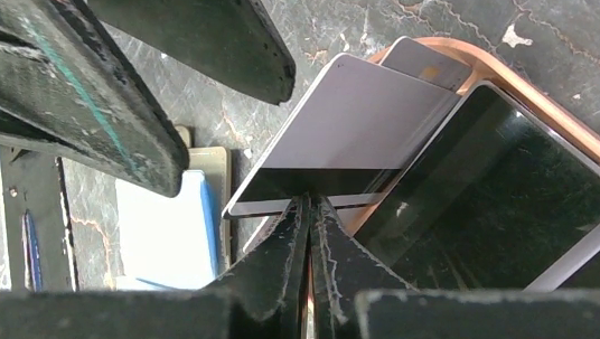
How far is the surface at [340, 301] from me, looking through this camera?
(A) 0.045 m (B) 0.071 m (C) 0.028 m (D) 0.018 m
B
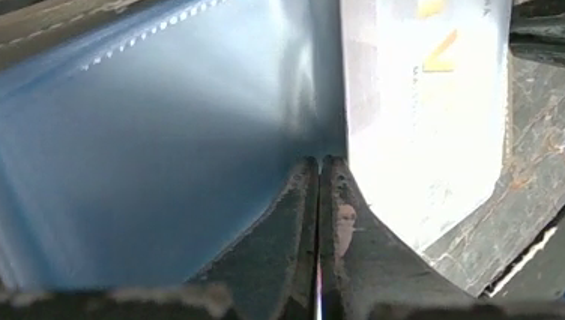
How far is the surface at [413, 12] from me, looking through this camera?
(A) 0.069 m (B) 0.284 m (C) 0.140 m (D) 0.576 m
C
